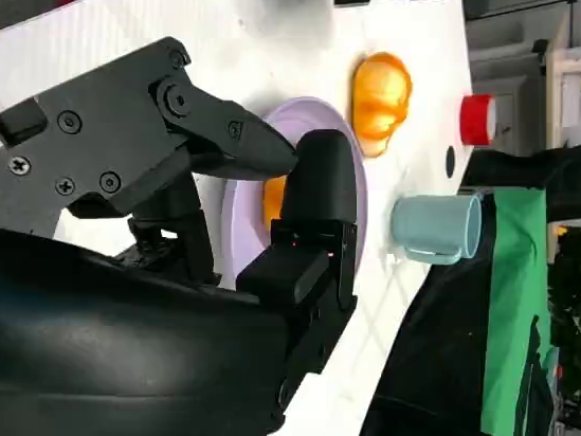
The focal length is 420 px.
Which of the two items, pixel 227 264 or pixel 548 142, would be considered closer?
pixel 227 264

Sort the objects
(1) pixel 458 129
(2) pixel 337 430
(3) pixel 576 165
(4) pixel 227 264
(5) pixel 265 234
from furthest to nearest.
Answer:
(3) pixel 576 165 → (1) pixel 458 129 → (2) pixel 337 430 → (5) pixel 265 234 → (4) pixel 227 264

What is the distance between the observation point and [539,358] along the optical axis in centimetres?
116.3

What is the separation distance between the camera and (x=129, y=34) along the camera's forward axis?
0.217 m

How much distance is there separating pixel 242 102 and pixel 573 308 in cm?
463.2

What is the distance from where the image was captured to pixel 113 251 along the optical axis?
22.1 cm

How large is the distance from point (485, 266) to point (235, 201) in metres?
0.946

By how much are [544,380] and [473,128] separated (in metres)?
0.918

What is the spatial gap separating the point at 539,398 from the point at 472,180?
703mm

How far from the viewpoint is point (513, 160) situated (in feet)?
4.650

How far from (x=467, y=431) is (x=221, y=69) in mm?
811

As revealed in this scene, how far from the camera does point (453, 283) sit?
1031mm

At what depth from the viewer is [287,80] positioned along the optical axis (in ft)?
1.097

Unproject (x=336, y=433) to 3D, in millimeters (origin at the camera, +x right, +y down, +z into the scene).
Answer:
(50, 239, 451)

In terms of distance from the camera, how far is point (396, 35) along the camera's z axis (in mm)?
514

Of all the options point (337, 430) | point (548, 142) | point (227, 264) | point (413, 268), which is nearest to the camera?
point (227, 264)

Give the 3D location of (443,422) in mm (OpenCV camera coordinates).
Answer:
(304, 407, 806)

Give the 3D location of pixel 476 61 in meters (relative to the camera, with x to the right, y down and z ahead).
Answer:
(0.966, -0.811, 2.152)

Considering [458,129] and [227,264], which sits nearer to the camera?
[227,264]

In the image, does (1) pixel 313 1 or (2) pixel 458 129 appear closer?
(1) pixel 313 1

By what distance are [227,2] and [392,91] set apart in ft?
0.682

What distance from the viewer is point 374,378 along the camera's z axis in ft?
1.740

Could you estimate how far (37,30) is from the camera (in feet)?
0.591
